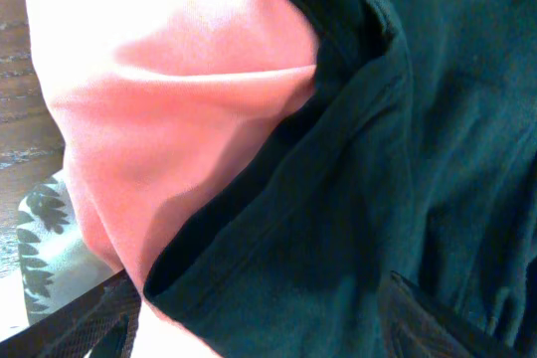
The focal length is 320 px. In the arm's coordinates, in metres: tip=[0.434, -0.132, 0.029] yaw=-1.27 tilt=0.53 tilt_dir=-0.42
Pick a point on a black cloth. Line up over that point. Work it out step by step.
Black cloth: at (412, 180)
Where the gripper would land: (252, 289)
Error right in the picture ≈ 0.053 m
Error up in the picture ≈ 0.033 m
Picture right, in the arm's axes = (cos(yaw), sin(yaw)) = (cos(-1.27), sin(-1.27)) = (0.296, -0.955)
Picture up, in the arm's axes = (-sin(yaw), cos(yaw)) = (0.955, 0.296)
Move = error right × picture right + error up × picture up = 0.053 × (0.296, -0.955) + 0.033 × (0.955, 0.296) = (0.047, -0.041) m
New position = tip + move = (0.434, -0.132) + (0.047, -0.041) = (0.481, -0.173) m
Length of the move = √(0.047² + (-0.041)²) = 0.062 m
Lined up to begin with (within 0.02 m)? 0.062 ≥ 0.02, so no
